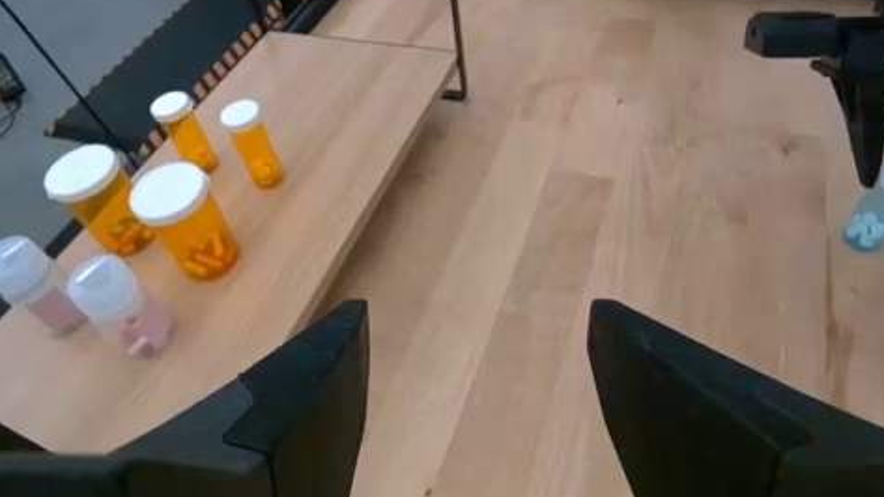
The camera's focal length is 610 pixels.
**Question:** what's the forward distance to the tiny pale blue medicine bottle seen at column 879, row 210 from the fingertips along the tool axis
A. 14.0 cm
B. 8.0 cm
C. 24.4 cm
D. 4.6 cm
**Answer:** C.

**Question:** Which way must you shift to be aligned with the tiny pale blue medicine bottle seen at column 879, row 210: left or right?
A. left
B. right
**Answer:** B.

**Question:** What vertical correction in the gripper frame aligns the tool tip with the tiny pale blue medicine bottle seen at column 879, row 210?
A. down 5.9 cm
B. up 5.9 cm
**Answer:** A.

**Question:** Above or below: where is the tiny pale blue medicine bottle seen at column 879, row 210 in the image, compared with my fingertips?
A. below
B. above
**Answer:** B.

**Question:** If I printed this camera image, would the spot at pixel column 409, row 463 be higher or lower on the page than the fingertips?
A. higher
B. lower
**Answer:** B.

